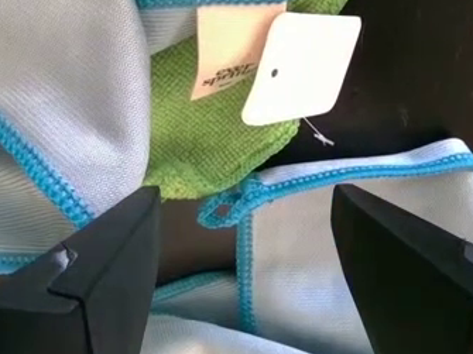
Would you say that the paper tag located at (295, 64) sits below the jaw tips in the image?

no

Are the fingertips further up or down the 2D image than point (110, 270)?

up

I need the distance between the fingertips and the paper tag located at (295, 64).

~5.1 centimeters

